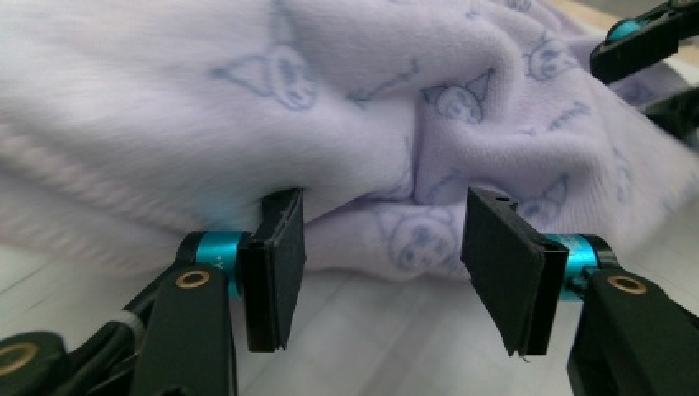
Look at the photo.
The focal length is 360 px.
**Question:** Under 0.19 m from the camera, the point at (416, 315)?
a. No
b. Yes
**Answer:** b

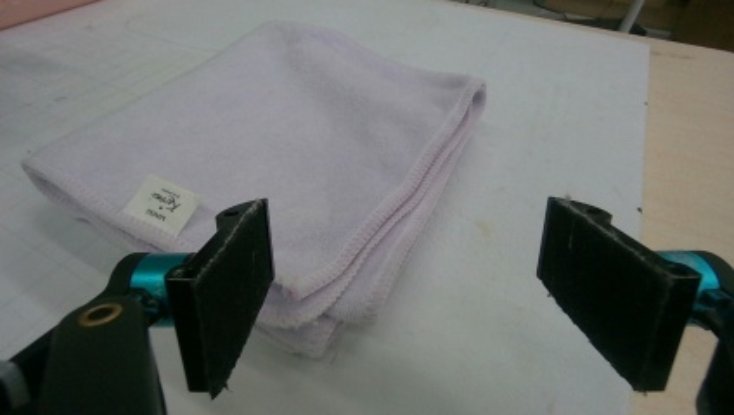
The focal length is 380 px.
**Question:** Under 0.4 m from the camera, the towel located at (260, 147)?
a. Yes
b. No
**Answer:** a

